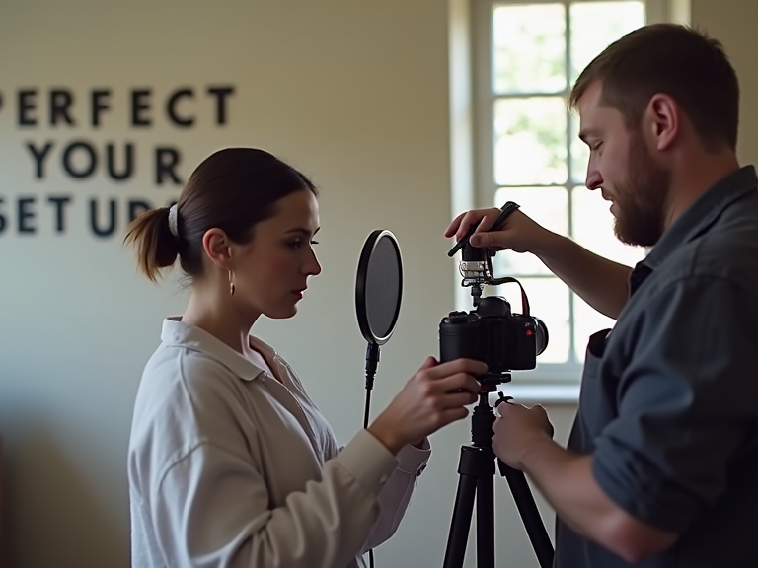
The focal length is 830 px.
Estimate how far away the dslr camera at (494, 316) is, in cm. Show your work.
Opposite edges: (486, 248), (486, 393)
True size ≈ 19.8 cm
Size in pixels = 393 - 248 = 145 px
Depth = focal length × true size / size in pixels = 830 × 19.8 / 145 = 113.3 cm
